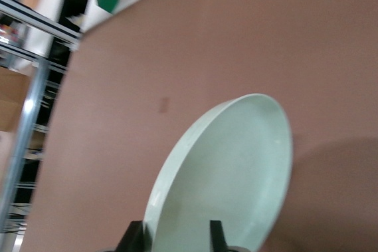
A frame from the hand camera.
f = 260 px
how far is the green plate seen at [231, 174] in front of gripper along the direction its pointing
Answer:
I'd say 5.8 centimetres.
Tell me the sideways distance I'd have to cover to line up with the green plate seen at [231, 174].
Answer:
Approximately 4.3 centimetres to the right.
